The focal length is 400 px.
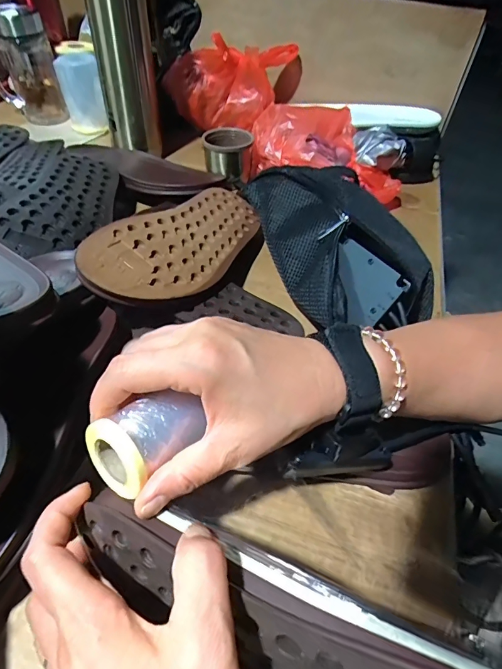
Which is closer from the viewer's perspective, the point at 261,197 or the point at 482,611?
the point at 482,611

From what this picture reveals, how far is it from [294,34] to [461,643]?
2.649ft

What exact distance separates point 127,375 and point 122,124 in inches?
21.06

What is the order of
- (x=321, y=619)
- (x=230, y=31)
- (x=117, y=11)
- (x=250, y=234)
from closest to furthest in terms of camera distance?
(x=321, y=619) < (x=250, y=234) < (x=117, y=11) < (x=230, y=31)

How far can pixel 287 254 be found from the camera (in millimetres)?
421

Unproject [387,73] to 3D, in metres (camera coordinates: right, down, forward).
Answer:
(0.237, -0.455, 0.688)

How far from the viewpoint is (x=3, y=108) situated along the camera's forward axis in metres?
0.73

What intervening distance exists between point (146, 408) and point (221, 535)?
75 millimetres

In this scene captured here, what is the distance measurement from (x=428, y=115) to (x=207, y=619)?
0.78m

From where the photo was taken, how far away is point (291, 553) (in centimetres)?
25.9

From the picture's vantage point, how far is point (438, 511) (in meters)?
0.28

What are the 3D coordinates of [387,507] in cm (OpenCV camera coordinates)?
(9.8, 12.4, 28.4)

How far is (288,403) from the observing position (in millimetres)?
206

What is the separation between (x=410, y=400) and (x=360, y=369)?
4.9cm

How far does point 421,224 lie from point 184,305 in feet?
1.23

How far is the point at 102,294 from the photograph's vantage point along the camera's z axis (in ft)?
1.02

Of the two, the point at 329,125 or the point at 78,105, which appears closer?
the point at 329,125

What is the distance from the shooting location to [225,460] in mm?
207

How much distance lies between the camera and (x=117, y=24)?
0.51 meters

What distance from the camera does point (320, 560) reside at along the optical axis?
0.847 ft

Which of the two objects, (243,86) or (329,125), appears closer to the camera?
(329,125)

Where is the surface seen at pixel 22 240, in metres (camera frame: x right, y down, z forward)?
(-0.213, -0.088, 0.370)

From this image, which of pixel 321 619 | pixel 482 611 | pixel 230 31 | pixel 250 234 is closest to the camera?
pixel 321 619
